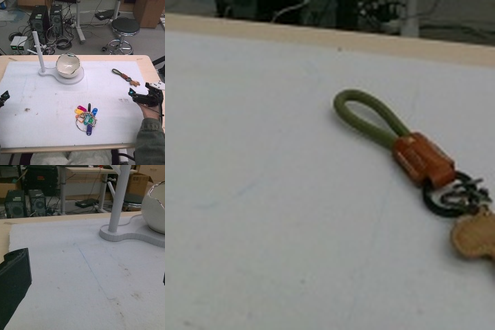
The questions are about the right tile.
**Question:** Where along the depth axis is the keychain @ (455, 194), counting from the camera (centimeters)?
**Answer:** 25.8 cm

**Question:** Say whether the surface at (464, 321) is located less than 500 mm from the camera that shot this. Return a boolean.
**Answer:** true

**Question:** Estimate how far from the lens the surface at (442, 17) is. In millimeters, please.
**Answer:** 2059 mm

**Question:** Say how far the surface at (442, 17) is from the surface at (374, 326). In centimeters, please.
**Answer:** 202.5 cm

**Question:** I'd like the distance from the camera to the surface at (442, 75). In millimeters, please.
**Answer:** 369 mm

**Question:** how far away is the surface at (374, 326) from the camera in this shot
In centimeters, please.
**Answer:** 20.3 cm

